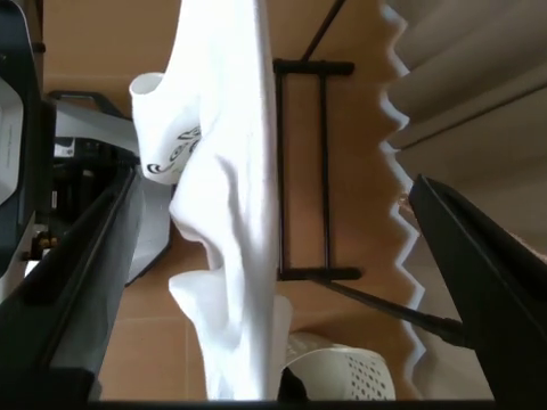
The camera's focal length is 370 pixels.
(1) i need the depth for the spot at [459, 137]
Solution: The spot at [459, 137] sits about 108.5 centimeters away.
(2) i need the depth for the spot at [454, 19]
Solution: The spot at [454, 19] sits about 104.5 centimeters away.
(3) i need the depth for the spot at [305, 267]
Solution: The spot at [305, 267] sits about 125.7 centimeters away.
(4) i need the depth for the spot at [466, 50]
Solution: The spot at [466, 50] sits about 98.2 centimeters away.
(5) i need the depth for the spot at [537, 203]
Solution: The spot at [537, 203] sits about 84.3 centimeters away.
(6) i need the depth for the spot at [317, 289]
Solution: The spot at [317, 289] sits about 124.4 centimeters away.
